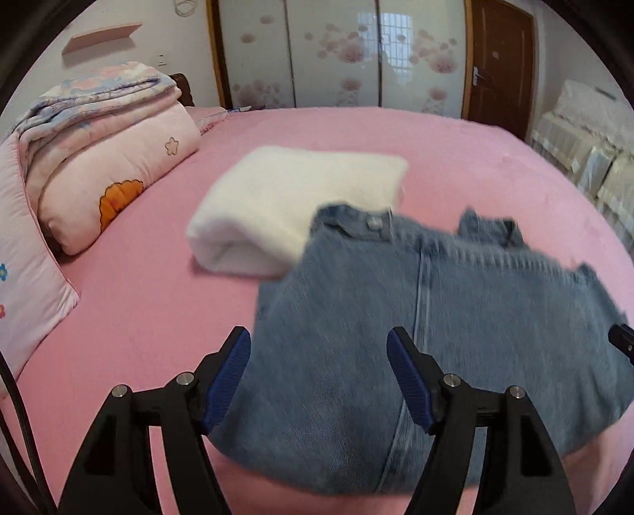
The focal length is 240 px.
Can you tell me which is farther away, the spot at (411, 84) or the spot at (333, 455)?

spot at (411, 84)

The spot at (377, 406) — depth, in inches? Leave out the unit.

6.5

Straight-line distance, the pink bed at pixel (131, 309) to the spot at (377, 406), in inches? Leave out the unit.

12.5

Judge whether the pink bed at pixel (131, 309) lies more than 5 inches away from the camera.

Yes.

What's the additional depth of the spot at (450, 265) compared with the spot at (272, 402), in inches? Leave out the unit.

2.7

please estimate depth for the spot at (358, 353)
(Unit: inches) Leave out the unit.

7.5

